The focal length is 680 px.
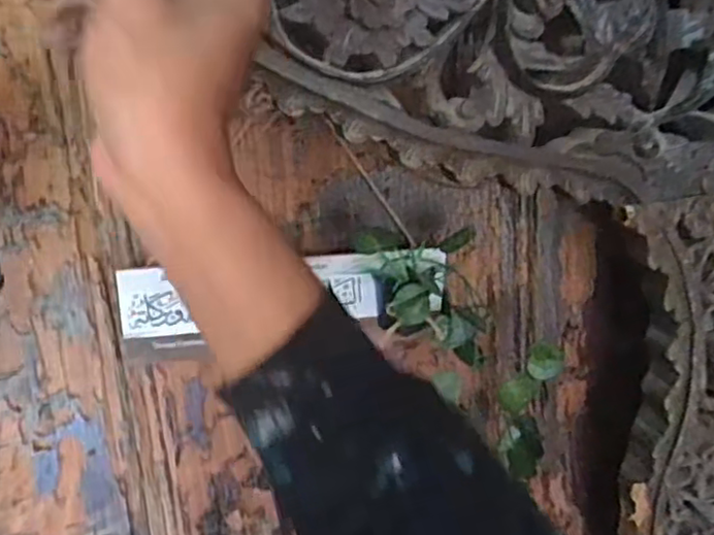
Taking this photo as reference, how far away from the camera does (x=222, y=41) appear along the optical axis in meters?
0.260

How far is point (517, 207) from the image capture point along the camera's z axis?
563 mm

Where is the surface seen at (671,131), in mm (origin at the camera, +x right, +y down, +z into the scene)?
(214, -93, 462)

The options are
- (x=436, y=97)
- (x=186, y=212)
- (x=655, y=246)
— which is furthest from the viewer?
(x=655, y=246)

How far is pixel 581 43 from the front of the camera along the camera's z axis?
0.422m

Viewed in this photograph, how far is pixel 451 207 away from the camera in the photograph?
0.548 metres

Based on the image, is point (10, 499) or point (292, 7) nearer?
point (292, 7)

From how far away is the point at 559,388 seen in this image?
2.015ft

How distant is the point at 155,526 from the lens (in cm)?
57.4

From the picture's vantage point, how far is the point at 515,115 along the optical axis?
16.72 inches

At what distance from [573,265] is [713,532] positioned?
248 mm

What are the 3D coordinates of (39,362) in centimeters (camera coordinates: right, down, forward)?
(-23.6, 7.0, 51.2)

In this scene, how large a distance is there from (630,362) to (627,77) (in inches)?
10.70

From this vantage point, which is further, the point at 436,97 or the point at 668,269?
the point at 668,269

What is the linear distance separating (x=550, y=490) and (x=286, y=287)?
464 millimetres

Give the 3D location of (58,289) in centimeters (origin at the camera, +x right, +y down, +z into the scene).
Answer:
(-21.9, 1.6, 50.2)

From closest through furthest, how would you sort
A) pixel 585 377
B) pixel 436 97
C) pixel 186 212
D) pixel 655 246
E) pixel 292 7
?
pixel 186 212, pixel 292 7, pixel 436 97, pixel 655 246, pixel 585 377

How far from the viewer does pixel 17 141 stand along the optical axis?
468 millimetres

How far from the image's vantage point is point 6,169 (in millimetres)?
470

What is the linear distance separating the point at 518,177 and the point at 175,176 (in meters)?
0.242

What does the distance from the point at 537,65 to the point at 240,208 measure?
0.761ft

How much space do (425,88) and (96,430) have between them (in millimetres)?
362

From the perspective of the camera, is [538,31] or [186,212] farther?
[538,31]
